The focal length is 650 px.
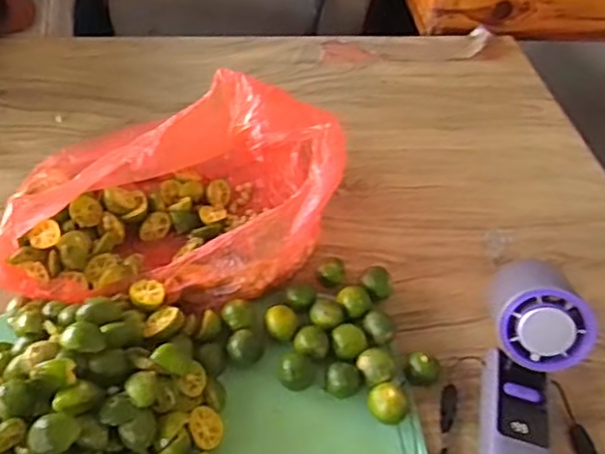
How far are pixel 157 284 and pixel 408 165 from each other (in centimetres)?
29.5

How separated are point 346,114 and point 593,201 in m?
0.250

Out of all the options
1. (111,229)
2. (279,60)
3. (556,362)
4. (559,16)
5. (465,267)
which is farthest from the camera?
(559,16)

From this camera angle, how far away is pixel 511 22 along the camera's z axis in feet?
2.782

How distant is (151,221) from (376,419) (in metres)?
0.233

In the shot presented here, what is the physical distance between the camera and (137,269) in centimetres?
50.1

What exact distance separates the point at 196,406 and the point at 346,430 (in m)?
0.103

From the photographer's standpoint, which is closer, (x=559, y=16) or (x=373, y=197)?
(x=373, y=197)

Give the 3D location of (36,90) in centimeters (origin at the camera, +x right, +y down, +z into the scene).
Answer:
(-28.0, -14.4, 64.6)

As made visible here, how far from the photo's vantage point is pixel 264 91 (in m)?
0.481

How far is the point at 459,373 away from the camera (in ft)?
1.595

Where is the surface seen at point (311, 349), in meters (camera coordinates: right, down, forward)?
(0.005, 0.086, 0.463)

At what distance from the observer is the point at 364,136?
677mm

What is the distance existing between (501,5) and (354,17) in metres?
0.223

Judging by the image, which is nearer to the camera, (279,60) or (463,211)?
(463,211)

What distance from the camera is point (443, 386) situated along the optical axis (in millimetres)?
482

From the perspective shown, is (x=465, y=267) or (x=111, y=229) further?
(x=465, y=267)

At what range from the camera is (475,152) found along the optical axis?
67.8cm

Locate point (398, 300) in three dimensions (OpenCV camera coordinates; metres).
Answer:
(0.074, 0.058, 0.530)

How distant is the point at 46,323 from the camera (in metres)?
0.421

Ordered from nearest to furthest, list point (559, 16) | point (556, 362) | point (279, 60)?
point (556, 362), point (279, 60), point (559, 16)

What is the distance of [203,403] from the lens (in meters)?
0.431

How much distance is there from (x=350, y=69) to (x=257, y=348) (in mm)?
391
